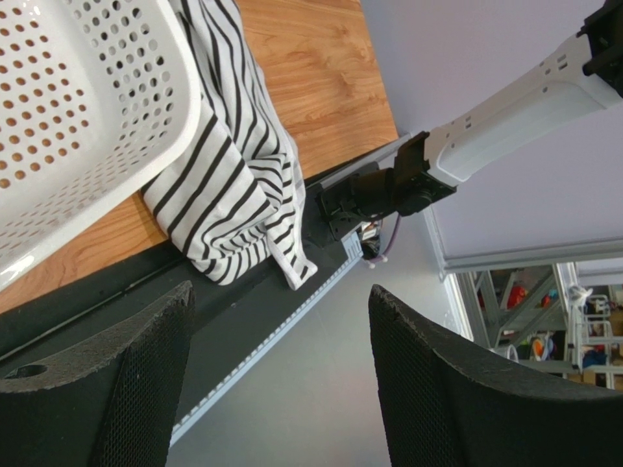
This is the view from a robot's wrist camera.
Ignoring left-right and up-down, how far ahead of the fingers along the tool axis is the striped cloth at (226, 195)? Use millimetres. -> 168 millimetres
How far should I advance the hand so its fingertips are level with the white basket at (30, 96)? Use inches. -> 7.3 inches
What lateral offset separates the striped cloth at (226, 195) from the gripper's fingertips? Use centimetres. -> 4.7 centimetres left
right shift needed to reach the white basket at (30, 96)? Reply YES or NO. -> NO
